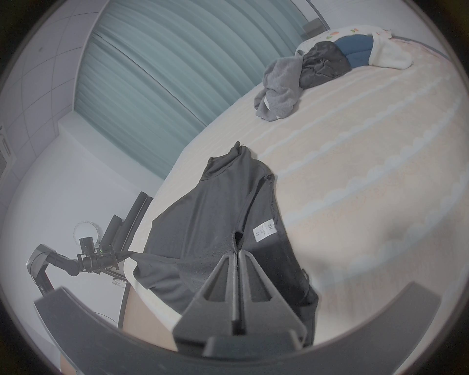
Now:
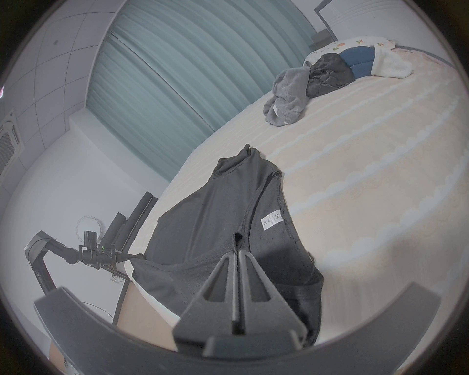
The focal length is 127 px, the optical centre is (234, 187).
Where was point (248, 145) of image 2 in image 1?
[238, 143]
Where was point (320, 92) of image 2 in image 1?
[314, 82]
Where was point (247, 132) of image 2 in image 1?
[238, 128]
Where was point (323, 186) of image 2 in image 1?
[320, 193]
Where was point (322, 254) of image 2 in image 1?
[318, 271]
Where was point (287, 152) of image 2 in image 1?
[280, 151]
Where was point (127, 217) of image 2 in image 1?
[124, 219]
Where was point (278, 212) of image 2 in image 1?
[271, 221]
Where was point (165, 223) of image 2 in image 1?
[159, 225]
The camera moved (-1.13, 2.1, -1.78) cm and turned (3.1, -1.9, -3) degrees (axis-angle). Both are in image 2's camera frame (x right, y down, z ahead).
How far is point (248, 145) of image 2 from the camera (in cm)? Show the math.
Same point in image 1: (238, 143)
Lens distortion: small
Without the rotation = (238, 143) rotated by (-3.1, 1.9, 3) degrees = (244, 151)
Disparity in y = 151 − 145 = 6 px, too small to triangulate
Estimated depth ≈ 36.3 cm
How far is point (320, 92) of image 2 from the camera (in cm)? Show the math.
Same point in image 1: (314, 82)
Lens distortion: too large to triangulate
Estimated depth ≈ 29.2 cm
